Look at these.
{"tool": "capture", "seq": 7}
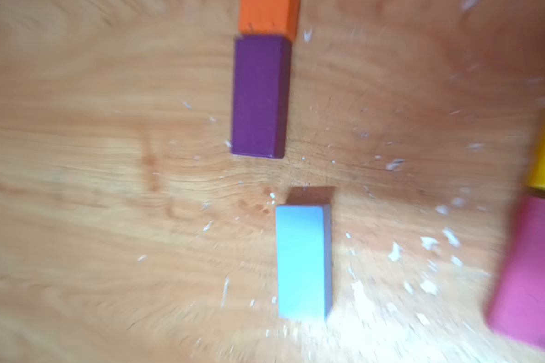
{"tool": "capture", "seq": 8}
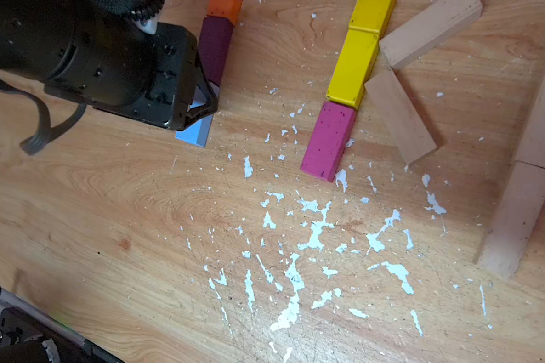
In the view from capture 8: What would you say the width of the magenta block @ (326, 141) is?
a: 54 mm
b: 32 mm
b: 32 mm
